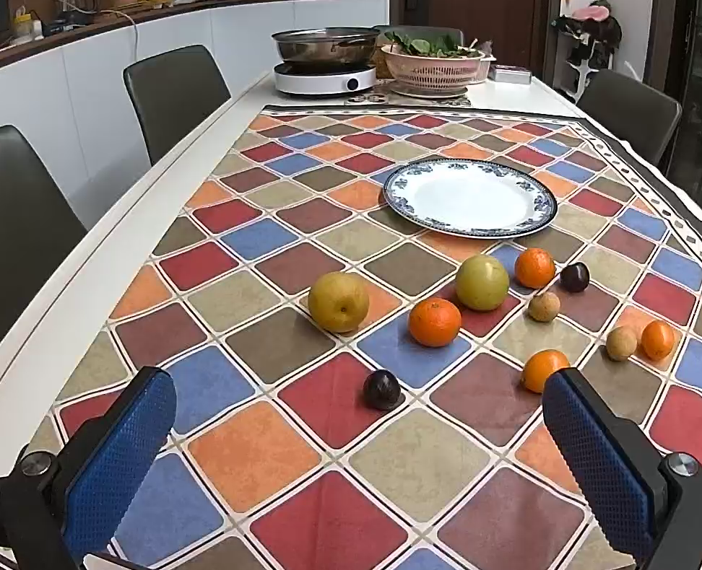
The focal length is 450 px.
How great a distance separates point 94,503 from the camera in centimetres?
6.7

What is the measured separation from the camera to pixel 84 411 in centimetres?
28.7

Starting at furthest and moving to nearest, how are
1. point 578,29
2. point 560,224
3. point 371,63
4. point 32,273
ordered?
1. point 578,29
2. point 371,63
3. point 32,273
4. point 560,224

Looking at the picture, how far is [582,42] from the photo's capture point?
5.822 ft

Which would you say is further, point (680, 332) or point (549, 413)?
point (680, 332)

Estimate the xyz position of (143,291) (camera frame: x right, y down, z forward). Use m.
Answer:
(-0.204, 0.009, 0.404)

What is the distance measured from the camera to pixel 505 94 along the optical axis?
3.337ft

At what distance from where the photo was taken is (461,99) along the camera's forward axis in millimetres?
938

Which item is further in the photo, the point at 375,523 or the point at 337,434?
the point at 337,434

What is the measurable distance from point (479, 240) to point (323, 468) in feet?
0.989

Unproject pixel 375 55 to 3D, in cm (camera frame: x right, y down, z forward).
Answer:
(5.8, -55.6, 97.5)

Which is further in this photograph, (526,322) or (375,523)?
(526,322)

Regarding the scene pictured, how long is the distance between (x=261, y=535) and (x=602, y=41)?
2.424 meters

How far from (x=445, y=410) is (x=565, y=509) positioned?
0.110 m

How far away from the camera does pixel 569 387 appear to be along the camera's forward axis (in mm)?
99

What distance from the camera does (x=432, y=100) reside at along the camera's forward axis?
3.047 feet

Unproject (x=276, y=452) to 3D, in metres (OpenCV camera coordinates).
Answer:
(-0.048, 0.110, 0.273)

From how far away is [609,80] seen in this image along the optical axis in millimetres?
883

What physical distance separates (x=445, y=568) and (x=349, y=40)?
925mm

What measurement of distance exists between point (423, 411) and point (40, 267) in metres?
0.783

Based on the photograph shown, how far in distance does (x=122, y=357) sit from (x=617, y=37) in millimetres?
2469

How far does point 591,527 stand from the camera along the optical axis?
212 millimetres

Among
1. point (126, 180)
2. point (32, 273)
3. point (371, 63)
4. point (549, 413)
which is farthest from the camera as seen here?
point (126, 180)
